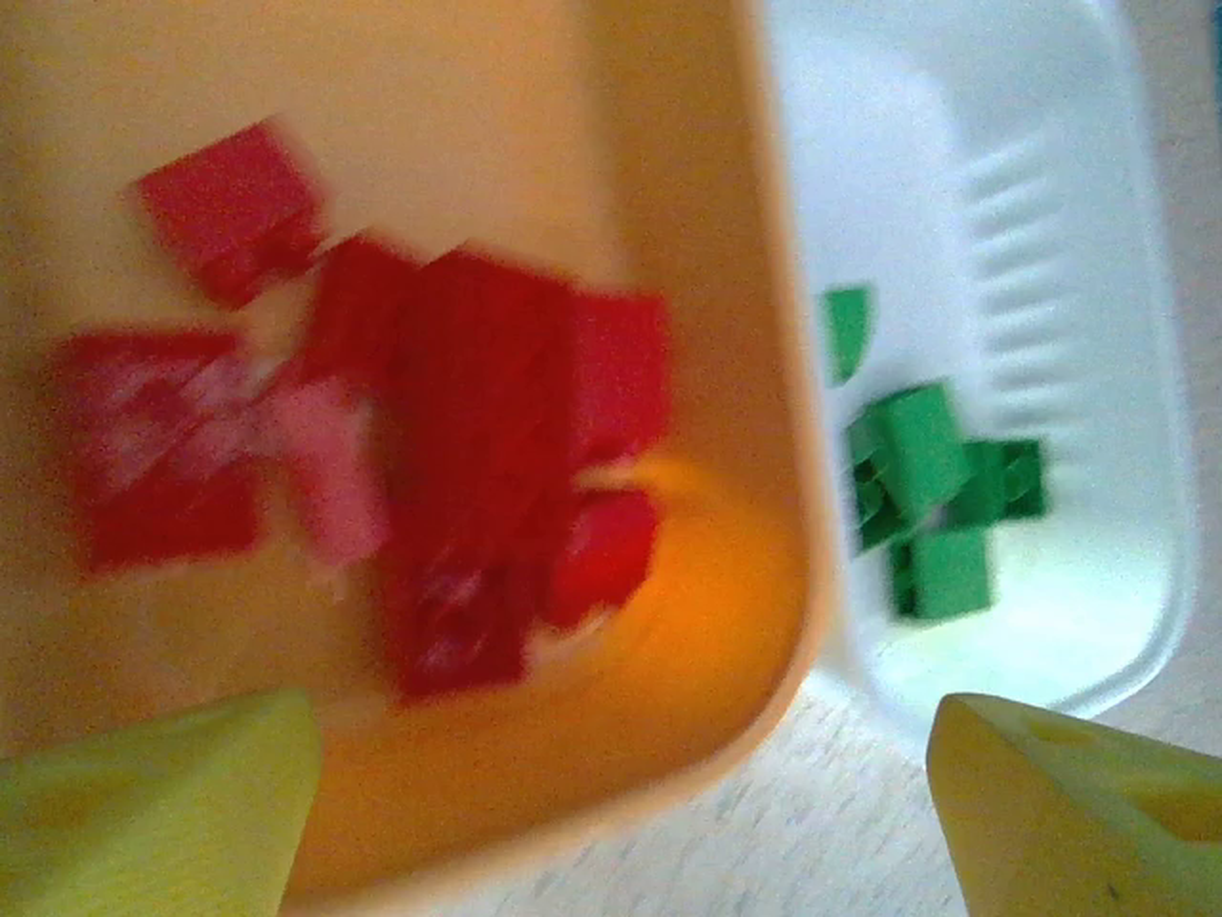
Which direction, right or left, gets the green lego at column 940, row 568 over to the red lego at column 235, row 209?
left
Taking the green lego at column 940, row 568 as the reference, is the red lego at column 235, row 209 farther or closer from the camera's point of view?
closer
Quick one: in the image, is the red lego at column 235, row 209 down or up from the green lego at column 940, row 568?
up
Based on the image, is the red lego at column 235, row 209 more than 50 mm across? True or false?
False.
